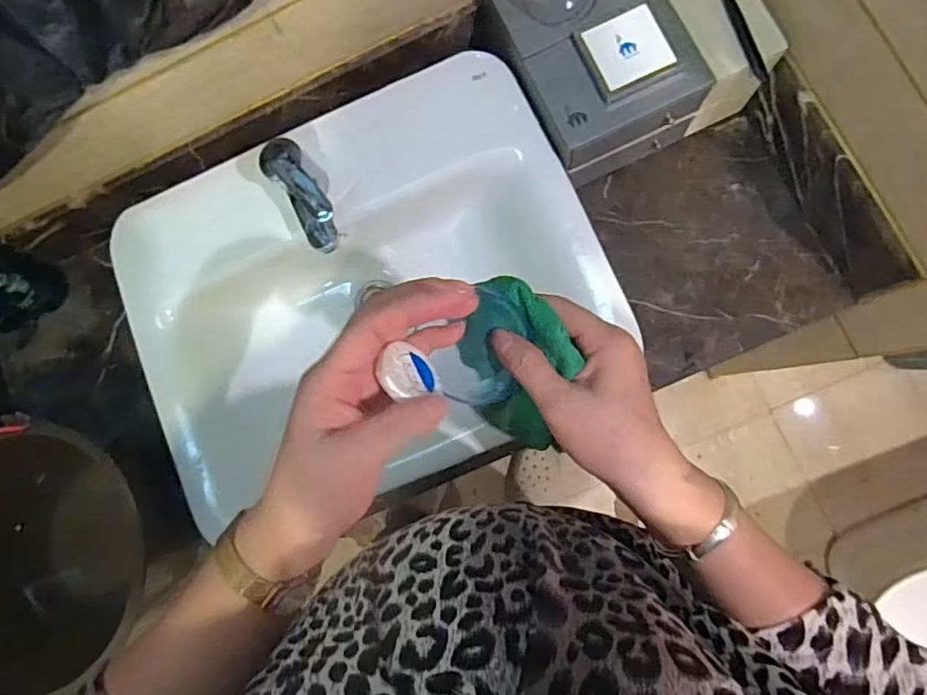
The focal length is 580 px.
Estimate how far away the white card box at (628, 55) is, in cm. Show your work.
Endpoints: (591, 66), (663, 32)
Actual size ≈ 8.5 cm
Size in pixels = √((663 − 591)² + (66 − 32)²) = 80 px
Depth = focal length × actual size / size in pixels = 580 × 8.5 / 80 = 61.6 cm
